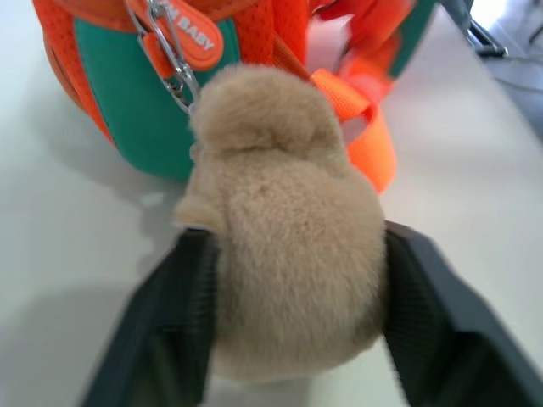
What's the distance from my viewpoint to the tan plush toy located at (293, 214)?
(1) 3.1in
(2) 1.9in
1
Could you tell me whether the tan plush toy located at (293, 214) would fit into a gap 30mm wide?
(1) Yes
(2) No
2
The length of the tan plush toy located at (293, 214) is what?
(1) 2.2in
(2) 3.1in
2
